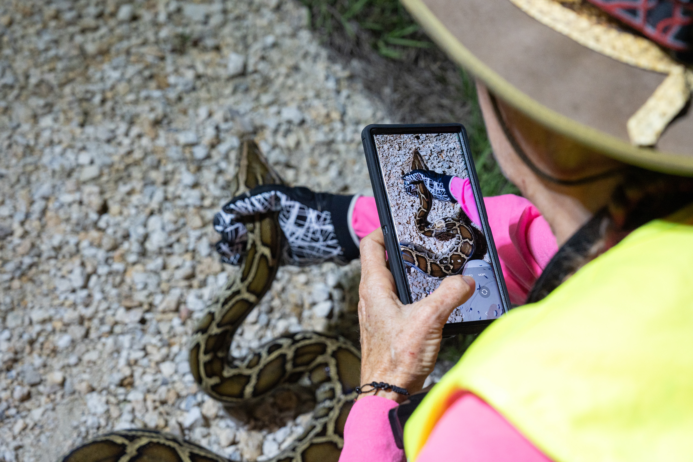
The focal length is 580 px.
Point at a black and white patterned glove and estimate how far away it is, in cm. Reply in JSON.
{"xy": [296, 222], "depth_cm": 66.6}
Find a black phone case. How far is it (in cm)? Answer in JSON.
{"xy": [390, 225], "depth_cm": 43.5}
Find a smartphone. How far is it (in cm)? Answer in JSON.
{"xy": [434, 221], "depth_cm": 44.8}
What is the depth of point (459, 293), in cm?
38.7
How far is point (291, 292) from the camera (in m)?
0.731
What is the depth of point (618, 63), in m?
0.258
